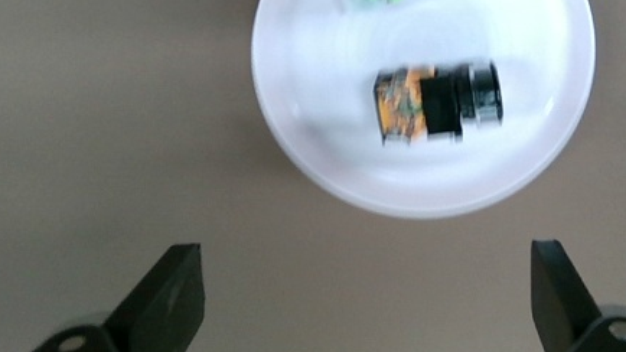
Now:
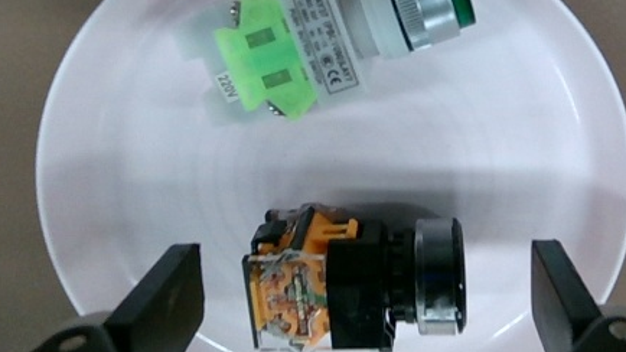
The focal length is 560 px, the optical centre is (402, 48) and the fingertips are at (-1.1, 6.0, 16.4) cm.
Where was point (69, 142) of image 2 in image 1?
[269, 31]
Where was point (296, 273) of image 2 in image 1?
[403, 96]
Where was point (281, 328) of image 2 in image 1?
[398, 128]
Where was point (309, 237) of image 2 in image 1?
[407, 77]
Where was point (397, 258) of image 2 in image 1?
[460, 83]
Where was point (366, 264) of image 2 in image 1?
[442, 86]
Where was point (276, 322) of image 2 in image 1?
[394, 126]
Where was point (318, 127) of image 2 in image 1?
[405, 15]
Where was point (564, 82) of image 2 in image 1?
out of view
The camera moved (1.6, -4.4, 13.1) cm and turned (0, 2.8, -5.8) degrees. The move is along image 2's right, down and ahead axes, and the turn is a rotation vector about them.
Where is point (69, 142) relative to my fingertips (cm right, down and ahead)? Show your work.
Match in image 1: (269, 31)
Lens distortion: small
Without the rotation = (269, 31) rotated by (0, -2.8, 5.8) degrees = (242, 16)
Disparity in x = 242 − 69 = 173 px
Pixels from centre = 242 − 402 = -160 px
Depth = (focal length × move right − pixels from centre × move ahead) ÷ disparity = (560 × 1.6 − (-160) × 13.1) ÷ 173 = (896 − (-2096)) ÷ 173 = 2992 ÷ 173 = 17.3 cm
Right of the camera = (x − centre x) × depth ÷ focal length = (69 − 402) × 17.3 ÷ 560 = -10.3 cm
Down from the camera = (y − centre y) × depth ÷ focal length = (142 − 48) × 17.3 ÷ 560 = 2.9 cm
From the fingertips = (right, down, depth) − fingertips = (-10.3, 2.9, 17.3) − (-1.1, 6.0, 16.4) = (-9.2, -3.1, 0.9) cm
Between the fingers? no
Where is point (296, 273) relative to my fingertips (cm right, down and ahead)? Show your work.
Match in image 1: (403, 96)
Lens distortion: small
Without the rotation = (403, 96) rotated by (0, -2.8, 5.8) degrees = (371, 95)
Disparity in y = 95 − 273 = -178 px
Pixels from centre = 95 − 48 = 47 px
Depth = (focal length × move down − pixels from centre × move ahead) ÷ disparity = (560 × (-4.4) − 47 × 13.1) ÷ (-178) = (-2464 − 615.7) ÷ (-178) = -3079.7 ÷ (-178) = 17.3 cm
Right of the camera = (x − centre x) × depth ÷ focal length = (296 − 402) × 17.3 ÷ 560 = -3.3 cm
Down from the camera = (y − centre y) × depth ÷ focal length = (273 − 48) × 17.3 ÷ 560 = 7.0 cm
From the fingertips = (right, down, depth) − fingertips = (-3.3, 7.0, 17.3) − (-1.1, 6.0, 16.4) = (-2.2, 1.0, 0.9) cm
Between the fingers? maybe
